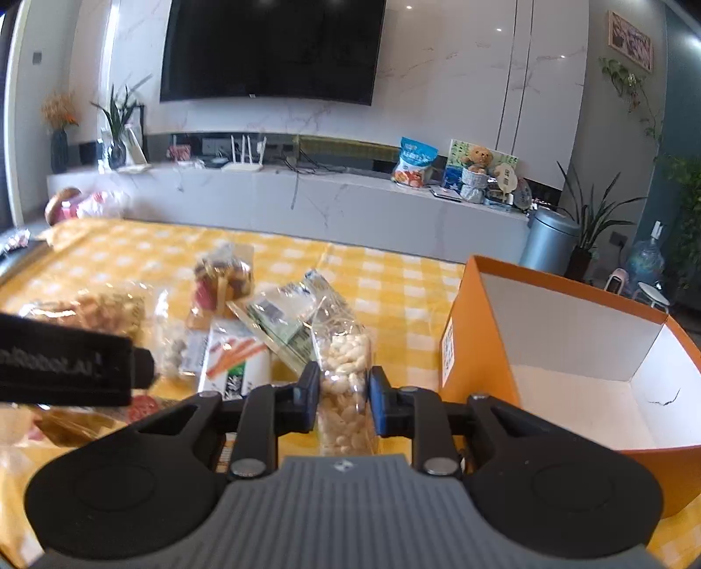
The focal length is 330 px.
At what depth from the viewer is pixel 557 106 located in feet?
4.280

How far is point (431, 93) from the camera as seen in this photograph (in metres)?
1.396

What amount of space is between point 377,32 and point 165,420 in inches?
66.64

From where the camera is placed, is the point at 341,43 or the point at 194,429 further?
the point at 341,43

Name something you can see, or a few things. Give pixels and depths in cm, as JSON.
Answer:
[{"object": "carrot-printed packet", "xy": [237, 355], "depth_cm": 25.2}, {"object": "open orange box", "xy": [481, 349], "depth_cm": 19.5}]

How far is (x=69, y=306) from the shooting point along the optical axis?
11.7 centimetres

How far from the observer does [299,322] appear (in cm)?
27.2

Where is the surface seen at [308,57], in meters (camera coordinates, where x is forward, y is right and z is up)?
(1.272, -0.182, 1.148)

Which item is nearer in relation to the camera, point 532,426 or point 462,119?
point 532,426

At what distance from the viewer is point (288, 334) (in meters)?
0.268

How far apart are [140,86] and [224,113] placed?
67.1 centimetres

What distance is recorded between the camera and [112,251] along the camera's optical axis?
443 mm

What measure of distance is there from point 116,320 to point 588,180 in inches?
85.42

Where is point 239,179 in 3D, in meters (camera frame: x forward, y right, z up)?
(1.467, -0.519, 0.564)

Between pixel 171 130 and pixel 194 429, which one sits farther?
pixel 171 130

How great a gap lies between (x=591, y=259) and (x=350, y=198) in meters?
1.422

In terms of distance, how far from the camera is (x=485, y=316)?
20.3 centimetres

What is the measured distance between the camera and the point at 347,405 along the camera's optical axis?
0.386ft
